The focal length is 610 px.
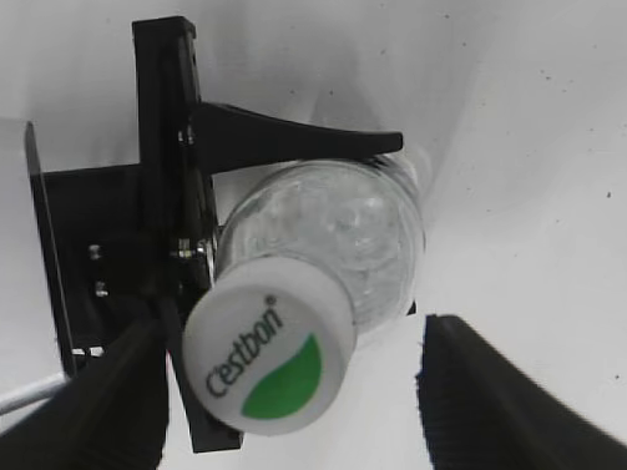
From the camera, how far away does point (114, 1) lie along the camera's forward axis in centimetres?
27.0

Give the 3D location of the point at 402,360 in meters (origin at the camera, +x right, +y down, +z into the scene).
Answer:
(0.041, 0.058, 0.283)

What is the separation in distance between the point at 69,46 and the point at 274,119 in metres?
0.13

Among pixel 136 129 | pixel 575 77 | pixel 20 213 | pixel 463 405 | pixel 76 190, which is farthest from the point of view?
pixel 136 129

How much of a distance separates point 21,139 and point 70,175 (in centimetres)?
6.6

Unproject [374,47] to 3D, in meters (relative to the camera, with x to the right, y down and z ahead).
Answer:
(0.025, -0.077, 0.254)

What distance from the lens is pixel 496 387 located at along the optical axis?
9.0 centimetres

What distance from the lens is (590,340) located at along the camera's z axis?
0.26 m

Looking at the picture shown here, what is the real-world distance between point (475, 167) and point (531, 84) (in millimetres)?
38

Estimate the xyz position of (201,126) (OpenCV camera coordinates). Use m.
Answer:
(-0.035, -0.034, 0.193)

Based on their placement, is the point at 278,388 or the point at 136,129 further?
the point at 136,129

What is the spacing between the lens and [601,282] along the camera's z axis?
25.7 centimetres

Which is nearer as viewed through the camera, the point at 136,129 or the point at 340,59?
the point at 340,59

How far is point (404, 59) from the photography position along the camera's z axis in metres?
0.25

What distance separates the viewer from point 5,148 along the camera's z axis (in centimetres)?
13.2

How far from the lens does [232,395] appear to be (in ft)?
0.35

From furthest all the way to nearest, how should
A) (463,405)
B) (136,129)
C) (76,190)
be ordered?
(136,129), (76,190), (463,405)

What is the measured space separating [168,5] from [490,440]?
0.24m

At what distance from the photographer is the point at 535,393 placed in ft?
0.29

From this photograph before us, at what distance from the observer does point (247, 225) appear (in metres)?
0.16

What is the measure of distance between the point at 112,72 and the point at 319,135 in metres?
0.13

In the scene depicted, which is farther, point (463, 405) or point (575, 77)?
point (575, 77)

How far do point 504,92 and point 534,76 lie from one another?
0.01m
